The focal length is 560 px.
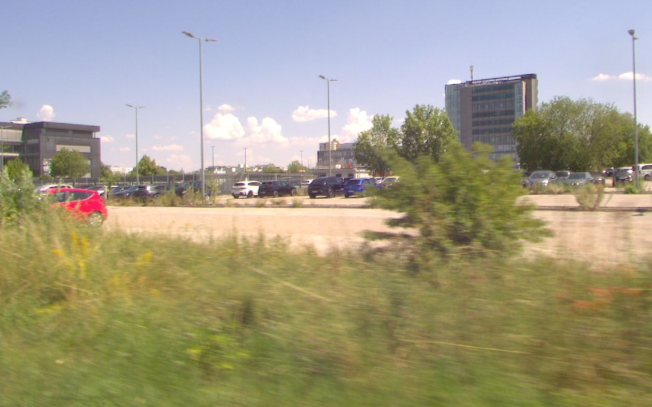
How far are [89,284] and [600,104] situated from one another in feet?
182

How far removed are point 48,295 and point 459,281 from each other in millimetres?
4573

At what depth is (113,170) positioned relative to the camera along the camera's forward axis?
40741mm

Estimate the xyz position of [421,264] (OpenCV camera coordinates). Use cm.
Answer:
(125, 75, 717)

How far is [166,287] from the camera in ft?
20.6

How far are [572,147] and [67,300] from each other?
52750 millimetres

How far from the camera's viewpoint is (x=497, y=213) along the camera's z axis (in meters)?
7.48

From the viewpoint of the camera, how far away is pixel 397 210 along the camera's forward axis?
791cm

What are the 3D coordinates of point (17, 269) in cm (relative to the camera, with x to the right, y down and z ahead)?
(-400, 82, 769)

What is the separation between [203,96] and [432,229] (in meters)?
30.5

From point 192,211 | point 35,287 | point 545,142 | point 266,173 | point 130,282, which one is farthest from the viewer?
point 266,173

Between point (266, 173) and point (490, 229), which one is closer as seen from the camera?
point (490, 229)

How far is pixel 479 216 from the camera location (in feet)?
25.1

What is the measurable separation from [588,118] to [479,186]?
54.8 m

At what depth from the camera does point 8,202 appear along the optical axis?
15993mm

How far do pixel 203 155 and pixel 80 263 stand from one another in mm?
29272

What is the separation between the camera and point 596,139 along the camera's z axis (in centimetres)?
5547

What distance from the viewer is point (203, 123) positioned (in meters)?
35.6

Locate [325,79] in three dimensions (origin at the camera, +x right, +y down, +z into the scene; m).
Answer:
(0.11, -10.66, 49.99)

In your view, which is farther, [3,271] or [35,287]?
[3,271]

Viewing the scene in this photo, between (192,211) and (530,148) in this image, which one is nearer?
(192,211)

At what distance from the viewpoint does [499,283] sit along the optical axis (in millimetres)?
5539

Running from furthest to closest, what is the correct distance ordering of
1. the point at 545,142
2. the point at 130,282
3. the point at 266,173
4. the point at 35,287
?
the point at 266,173 > the point at 545,142 > the point at 35,287 > the point at 130,282
